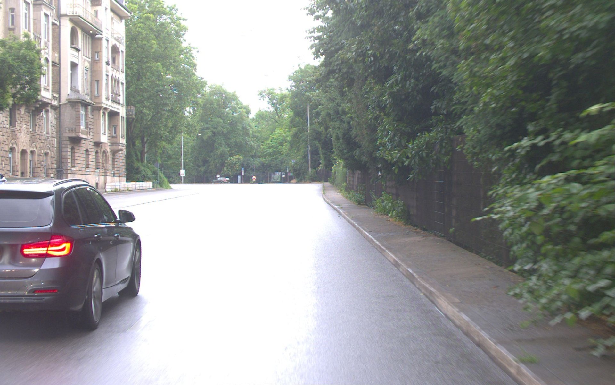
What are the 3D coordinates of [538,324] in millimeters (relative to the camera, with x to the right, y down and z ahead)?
(1880, 1087, 8867)

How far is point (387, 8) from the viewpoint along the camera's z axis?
1976cm

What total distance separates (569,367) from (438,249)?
11.1 metres

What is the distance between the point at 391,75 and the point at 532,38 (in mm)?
13564

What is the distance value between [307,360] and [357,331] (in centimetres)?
169

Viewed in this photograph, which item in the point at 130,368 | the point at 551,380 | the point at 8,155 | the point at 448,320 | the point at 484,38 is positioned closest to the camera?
the point at 551,380

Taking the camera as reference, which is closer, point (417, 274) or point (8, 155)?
point (417, 274)

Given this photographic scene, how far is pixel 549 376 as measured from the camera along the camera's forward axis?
7.56 metres

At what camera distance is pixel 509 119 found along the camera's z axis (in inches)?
451

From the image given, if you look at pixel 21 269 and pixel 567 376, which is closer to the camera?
pixel 567 376

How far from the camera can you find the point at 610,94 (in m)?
11.2

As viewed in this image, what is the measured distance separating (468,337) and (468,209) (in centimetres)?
902

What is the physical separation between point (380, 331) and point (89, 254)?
3.08m

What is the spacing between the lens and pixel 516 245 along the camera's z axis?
14651 millimetres

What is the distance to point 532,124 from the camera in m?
11.7

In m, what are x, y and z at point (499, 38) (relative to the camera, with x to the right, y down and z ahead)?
(1.79, -1.37, 10.14)

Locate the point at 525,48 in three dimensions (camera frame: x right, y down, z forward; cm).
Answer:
(194, -123, 967)

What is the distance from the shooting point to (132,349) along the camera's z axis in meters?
9.38

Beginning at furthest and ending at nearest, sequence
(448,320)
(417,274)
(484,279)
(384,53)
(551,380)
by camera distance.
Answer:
(384,53) → (417,274) → (484,279) → (448,320) → (551,380)

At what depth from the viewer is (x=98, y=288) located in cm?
1040

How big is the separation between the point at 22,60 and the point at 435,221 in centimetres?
3760

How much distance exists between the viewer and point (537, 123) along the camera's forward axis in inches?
459

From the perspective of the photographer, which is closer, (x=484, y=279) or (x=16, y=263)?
(x=16, y=263)
